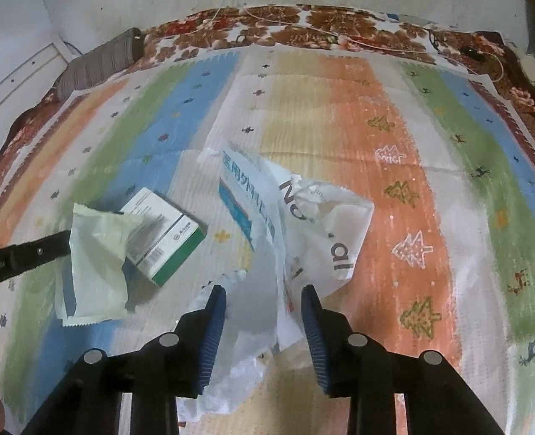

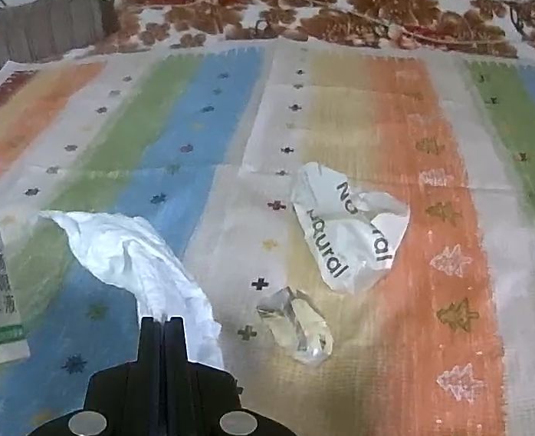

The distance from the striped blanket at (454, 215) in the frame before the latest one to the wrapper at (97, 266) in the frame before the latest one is 35.3 centimeters.
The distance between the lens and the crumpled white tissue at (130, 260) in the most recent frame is 14.3 centimeters.
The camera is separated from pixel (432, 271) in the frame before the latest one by 20.9 centimeters.
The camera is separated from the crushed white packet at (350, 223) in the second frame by 44.2 centimeters.
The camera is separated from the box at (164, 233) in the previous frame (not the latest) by 23.8 centimeters.
